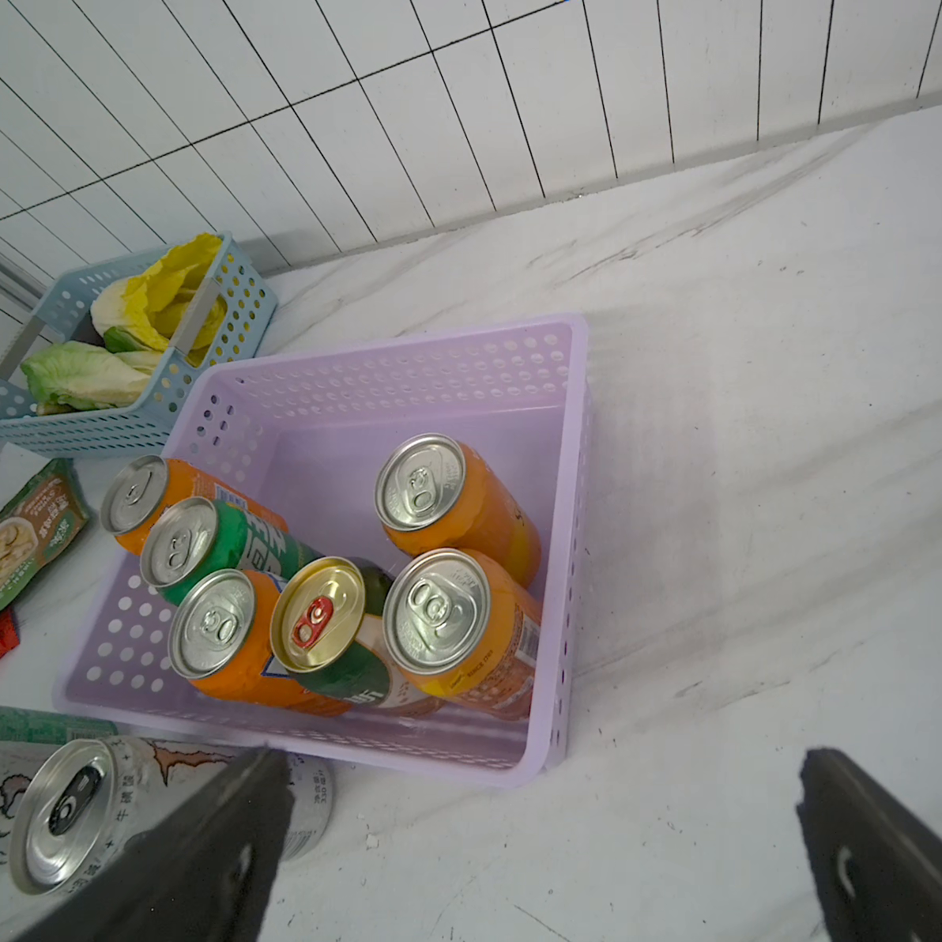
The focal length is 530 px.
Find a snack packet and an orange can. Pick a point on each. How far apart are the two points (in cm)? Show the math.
Snack packet: at (24, 538), depth ≈ 54.7 cm
Orange can: at (461, 614), depth ≈ 23.9 cm
Difference in the image plane ≈ 49.9 cm
Depth difference = 54.7 − 23.9 = 30.8 cm
Distance = √(difference in the image plane² + depth difference²) = √(49.9² + 30.8²) = 58.6 cm
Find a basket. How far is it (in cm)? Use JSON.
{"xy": [292, 426], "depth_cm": 49.9}
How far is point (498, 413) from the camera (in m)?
0.432
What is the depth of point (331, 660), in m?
0.251
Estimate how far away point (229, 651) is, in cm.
26.9
